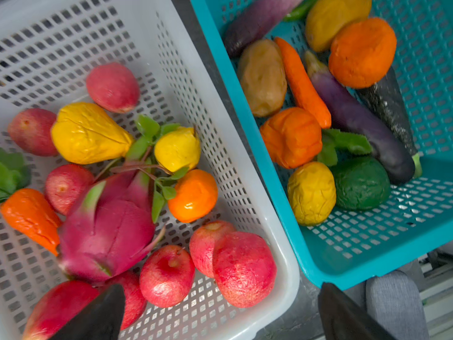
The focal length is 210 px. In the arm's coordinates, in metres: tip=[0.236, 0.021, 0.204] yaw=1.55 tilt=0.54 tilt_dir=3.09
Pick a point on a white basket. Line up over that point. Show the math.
White basket: pixel (51, 15)
Where the gripper would land: (217, 243)
Offset right in the image ≈ -0.161 m
Offset up in the image ≈ 0.206 m
Image right, in the arm's axes = (cos(yaw), sin(yaw)) = (cos(1.55), sin(1.55)) = (0.021, 1.000)
Image up, in the arm's axes = (-sin(yaw), cos(yaw)) = (-1.000, 0.021)
Move = offset right × image right + offset up × image up = -0.161 × (0.021, 1.000) + 0.206 × (-1.000, 0.021) = (-0.209, -0.157) m
Goal = tip + move = (0.236, 0.021) + (-0.209, -0.157) = (0.027, -0.136) m
Length of the move = √((-0.209)² + (-0.157)²) = 0.261 m
Lined up before the move (within 0.02 m)? 0.261 ≥ 0.02, so no
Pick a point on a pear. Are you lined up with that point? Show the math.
Pear: pixel (89, 133)
Where the gripper would land: (217, 243)
Offset right in the image ≈ -0.139 m
Offset up in the image ≈ 0.105 m
Image right, in the arm's axes = (cos(yaw), sin(yaw)) = (cos(1.55), sin(1.55)) = (0.021, 1.000)
Image up, in the arm's axes = (-sin(yaw), cos(yaw)) = (-1.000, 0.021)
Move = offset right × image right + offset up × image up = -0.139 × (0.021, 1.000) + 0.105 × (-1.000, 0.021) = (-0.108, -0.137) m
Goal = tip + move = (0.236, 0.021) + (-0.108, -0.137) = (0.128, -0.116) m
Length of the move = √((-0.108)² + (-0.137)²) = 0.174 m
Lined up (within 0.02 m)? 0.174 ≥ 0.02, so no
